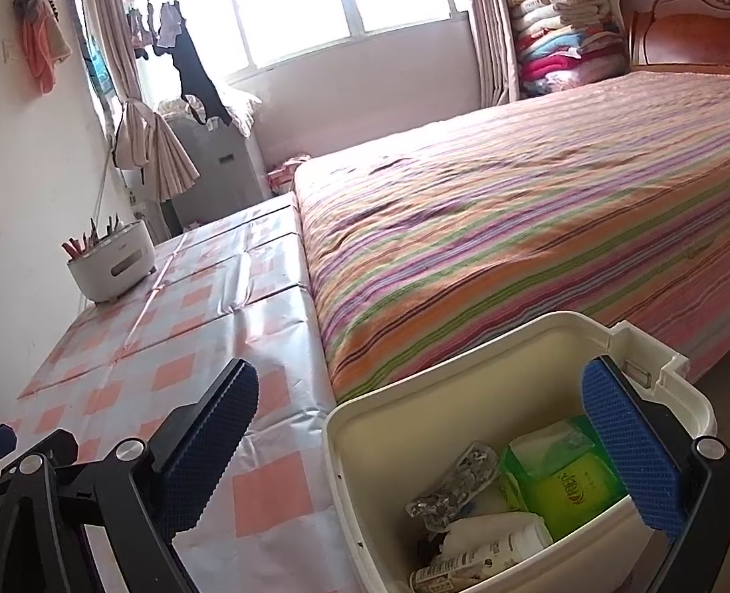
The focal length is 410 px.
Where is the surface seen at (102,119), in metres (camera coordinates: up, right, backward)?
(0.733, -1.211, -1.435)

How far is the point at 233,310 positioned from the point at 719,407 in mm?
858

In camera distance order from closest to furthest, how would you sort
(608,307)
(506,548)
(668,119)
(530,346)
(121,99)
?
(506,548)
(530,346)
(608,307)
(668,119)
(121,99)

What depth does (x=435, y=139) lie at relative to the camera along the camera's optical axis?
116.3 centimetres

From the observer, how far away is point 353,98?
2.58 meters

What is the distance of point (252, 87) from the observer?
2422mm

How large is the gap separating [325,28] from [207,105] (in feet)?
3.90

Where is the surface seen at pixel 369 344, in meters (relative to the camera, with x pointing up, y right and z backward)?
(-0.046, 0.004, -0.387)

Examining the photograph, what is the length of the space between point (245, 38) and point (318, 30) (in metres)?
0.51

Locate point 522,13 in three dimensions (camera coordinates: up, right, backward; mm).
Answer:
(1907, 1020, -2133)

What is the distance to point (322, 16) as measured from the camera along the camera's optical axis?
2333mm

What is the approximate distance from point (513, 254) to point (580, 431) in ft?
0.68

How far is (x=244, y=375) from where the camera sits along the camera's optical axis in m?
0.11

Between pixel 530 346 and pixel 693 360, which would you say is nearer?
pixel 530 346

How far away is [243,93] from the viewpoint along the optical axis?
2277 mm

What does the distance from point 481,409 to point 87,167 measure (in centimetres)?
163.9

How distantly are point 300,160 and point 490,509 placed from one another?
96.25 inches

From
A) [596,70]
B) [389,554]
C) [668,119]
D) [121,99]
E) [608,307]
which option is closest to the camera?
[389,554]

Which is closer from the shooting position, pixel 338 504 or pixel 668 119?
pixel 338 504

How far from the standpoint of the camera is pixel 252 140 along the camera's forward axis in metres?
2.23

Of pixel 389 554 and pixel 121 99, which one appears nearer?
pixel 389 554

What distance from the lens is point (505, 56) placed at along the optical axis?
7.684 ft

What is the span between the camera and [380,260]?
0.50 m
